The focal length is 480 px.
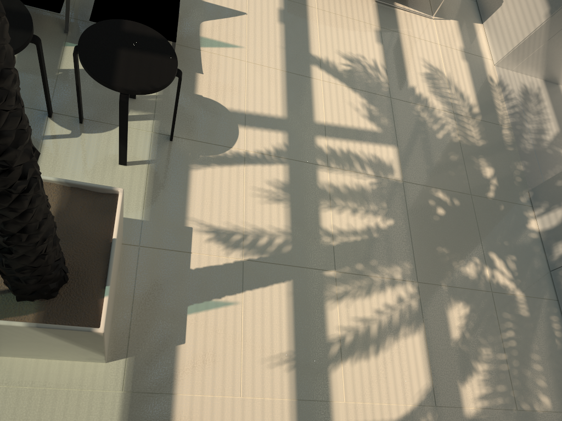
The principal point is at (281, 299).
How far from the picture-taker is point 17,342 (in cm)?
284

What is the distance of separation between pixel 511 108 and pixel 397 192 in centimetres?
242

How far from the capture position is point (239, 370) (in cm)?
355

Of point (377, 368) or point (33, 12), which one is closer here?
point (377, 368)

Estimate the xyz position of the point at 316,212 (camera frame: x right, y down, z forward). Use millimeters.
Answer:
(327, -793, 4354)

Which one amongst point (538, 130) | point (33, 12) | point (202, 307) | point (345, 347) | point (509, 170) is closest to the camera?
point (202, 307)

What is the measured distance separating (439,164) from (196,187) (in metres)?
2.67

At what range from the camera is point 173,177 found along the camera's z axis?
13.2ft

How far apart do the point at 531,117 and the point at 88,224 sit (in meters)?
5.56

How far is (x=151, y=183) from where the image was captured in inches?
155

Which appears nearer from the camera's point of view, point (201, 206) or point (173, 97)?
point (201, 206)

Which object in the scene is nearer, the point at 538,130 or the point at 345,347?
the point at 345,347

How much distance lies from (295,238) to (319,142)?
1.17m

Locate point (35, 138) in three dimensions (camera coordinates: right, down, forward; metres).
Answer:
(-1.94, -1.28, 3.79)

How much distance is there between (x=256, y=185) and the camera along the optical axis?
426 centimetres

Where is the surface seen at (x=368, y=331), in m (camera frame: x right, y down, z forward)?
(0.74, 0.27, 4.02)

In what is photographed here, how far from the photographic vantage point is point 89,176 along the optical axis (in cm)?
380

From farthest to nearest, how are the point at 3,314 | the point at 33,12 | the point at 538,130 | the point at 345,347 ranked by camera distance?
the point at 538,130
the point at 33,12
the point at 345,347
the point at 3,314

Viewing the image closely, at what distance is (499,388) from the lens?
4202 mm

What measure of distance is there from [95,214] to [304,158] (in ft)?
7.26

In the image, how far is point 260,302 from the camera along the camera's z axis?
3.82 metres

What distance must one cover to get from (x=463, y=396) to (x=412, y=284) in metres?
1.06

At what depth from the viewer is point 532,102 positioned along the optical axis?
610 cm
